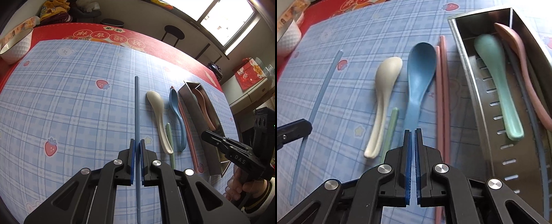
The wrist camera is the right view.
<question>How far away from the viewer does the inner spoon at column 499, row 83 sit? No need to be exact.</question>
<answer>~17 cm</answer>
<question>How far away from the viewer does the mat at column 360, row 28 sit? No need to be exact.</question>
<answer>~31 cm</answer>
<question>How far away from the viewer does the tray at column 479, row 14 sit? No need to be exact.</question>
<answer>~17 cm</answer>
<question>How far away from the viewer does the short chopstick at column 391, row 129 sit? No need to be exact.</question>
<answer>~20 cm</answer>
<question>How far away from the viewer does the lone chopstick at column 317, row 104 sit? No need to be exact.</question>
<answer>~27 cm</answer>
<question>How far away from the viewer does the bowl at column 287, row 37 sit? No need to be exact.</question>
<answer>~38 cm</answer>
